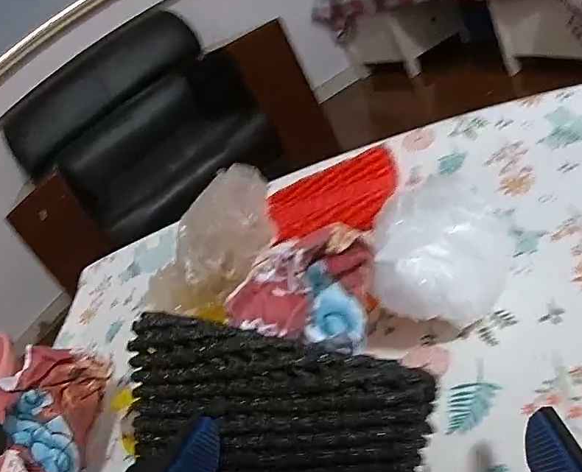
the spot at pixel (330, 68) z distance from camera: 2188 millimeters.
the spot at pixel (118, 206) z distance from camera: 1192 millimeters.
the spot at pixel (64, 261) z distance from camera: 1080 millimeters.
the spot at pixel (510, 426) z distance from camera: 136 millimeters.
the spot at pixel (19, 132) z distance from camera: 1419 millimeters.
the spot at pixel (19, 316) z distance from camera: 1730 millimeters.
